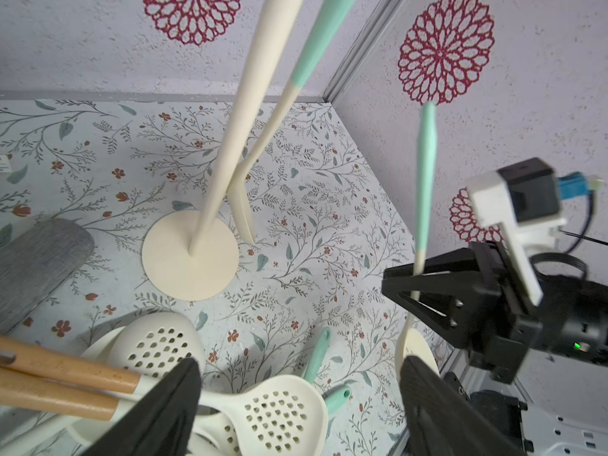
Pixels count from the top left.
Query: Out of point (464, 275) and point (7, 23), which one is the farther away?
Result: Point (7, 23).
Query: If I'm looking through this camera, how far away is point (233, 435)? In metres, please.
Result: 0.314m.
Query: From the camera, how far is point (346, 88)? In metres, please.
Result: 0.789m.
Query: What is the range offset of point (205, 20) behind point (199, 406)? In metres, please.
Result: 0.128m.
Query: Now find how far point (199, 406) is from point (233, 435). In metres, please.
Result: 0.054m.
